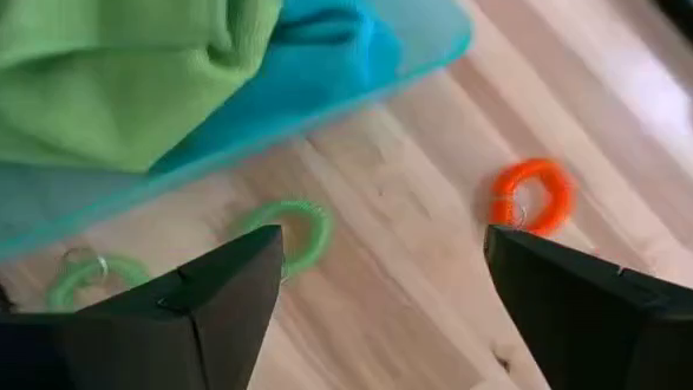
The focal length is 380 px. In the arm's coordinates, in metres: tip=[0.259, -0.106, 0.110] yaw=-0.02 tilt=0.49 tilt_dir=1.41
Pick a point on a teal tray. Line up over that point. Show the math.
Teal tray: pixel (26, 205)
Where the gripper would land: (347, 236)
Gap right in the picture ≈ -0.165 m
Gap up in the picture ≈ 0.014 m
Picture right, in the arm's axes = (cos(yaw), sin(yaw)) = (cos(-0.02), sin(-0.02)) = (1.000, -0.020)
Picture up, in the arm's axes = (-sin(yaw), cos(yaw)) = (0.020, 1.000)
Move = gap right · picture right + gap up · picture up = -0.165 · (1.000, -0.020) + 0.014 · (0.020, 1.000) = (-0.165, 0.017) m
New position = tip + move = (0.259, -0.106) + (-0.165, 0.017) = (0.094, -0.089) m
Distance to move = √((-0.165)² + 0.017²) = 0.166 m
Lined up to begin with (within 0.02 m)? 0.166 ≥ 0.02, so no
